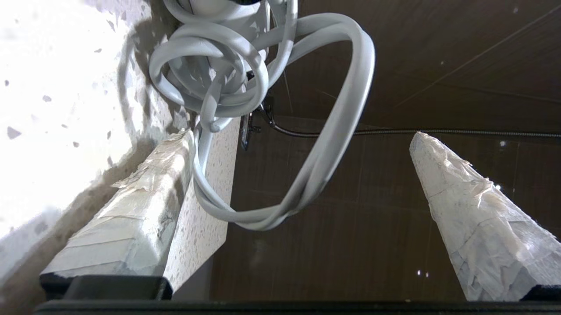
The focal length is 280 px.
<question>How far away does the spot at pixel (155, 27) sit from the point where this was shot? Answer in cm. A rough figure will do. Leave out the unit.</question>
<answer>11</answer>
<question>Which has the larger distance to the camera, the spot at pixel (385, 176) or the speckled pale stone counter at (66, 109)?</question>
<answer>spot at pixel (385, 176)</answer>
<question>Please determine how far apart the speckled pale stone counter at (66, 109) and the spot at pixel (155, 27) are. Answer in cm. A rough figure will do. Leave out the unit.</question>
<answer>6</answer>
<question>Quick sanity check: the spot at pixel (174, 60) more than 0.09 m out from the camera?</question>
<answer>yes</answer>
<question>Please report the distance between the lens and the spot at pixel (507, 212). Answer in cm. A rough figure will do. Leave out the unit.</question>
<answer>8</answer>
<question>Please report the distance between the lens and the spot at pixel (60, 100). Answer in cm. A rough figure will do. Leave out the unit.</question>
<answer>7</answer>
